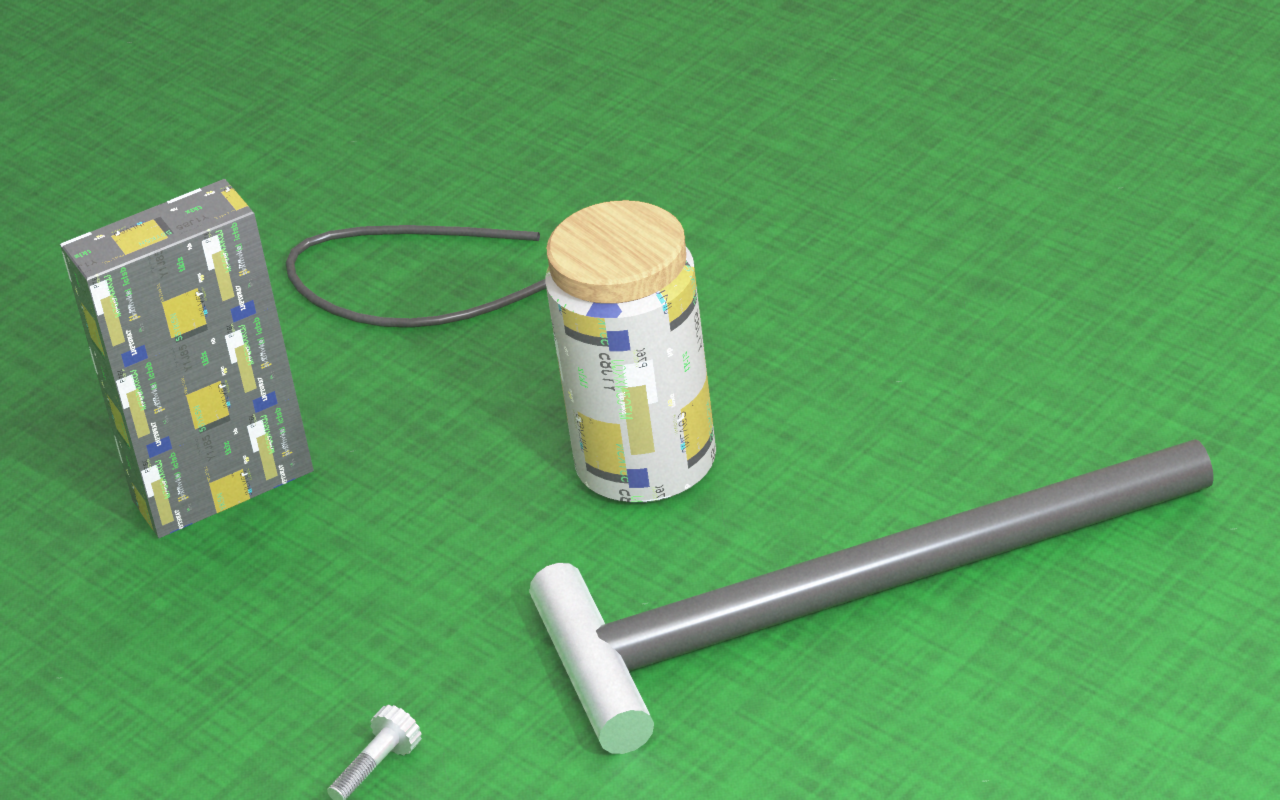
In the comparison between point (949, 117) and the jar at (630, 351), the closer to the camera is the jar at (630, 351).
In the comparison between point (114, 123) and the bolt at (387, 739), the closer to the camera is the bolt at (387, 739).
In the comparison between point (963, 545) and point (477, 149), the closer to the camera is point (963, 545).
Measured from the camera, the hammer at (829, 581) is 4.8 feet away.
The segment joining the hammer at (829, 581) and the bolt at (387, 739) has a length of 0.7 feet.
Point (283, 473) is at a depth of 5.2 feet.
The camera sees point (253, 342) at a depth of 5.1 feet.
